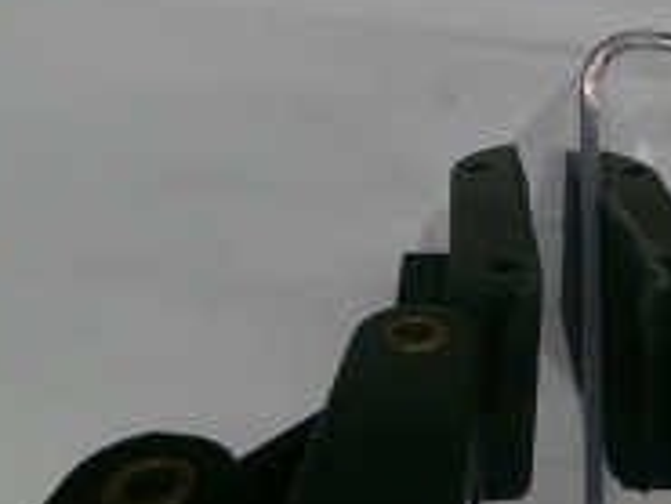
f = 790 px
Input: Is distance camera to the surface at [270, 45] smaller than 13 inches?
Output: yep
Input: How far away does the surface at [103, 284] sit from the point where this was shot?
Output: about 7 inches
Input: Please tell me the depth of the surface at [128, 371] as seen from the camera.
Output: about 7 inches
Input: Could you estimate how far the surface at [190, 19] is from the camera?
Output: about 7 inches
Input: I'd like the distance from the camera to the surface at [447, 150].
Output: about 7 inches
